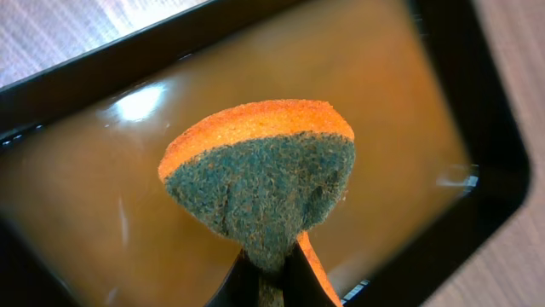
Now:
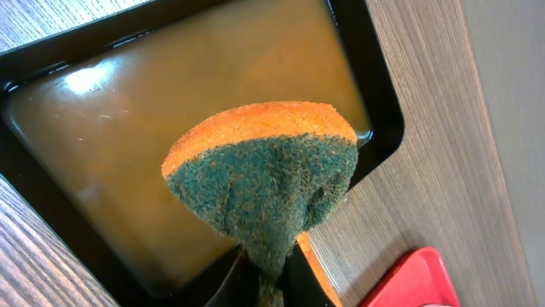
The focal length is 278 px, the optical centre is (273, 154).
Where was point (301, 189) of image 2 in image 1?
moved
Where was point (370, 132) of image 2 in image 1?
[473, 178]
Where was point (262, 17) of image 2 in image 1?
[324, 32]
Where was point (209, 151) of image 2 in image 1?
moved
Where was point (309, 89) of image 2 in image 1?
[388, 124]
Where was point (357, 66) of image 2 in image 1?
[452, 89]
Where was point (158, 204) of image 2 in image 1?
[188, 292]
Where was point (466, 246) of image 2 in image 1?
out of view
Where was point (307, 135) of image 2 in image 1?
moved
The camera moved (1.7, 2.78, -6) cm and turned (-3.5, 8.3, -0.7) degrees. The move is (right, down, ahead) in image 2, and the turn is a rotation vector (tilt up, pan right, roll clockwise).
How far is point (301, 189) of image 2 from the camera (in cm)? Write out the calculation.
Match in image 1: it moved, so can't triangulate
Depth: about 7.4 cm
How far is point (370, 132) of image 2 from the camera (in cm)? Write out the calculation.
Match in image 1: (473, 178)
Lens distortion: small
Corrected for the turn = (473, 178) rotated by (3.5, -8.3, 0.7) degrees = (417, 162)
Disparity in x = 417 - 370 = 47 px
Pixels from centre = 417 - 273 = 144 px
Depth = (focal length * move right - pixels from centre * move ahead) / disparity = (278 * 1.7 - 144 * (-6)) / 47 = (472.6 - (-864)) / 47 = 1336.6 / 47 = 28.4 cm
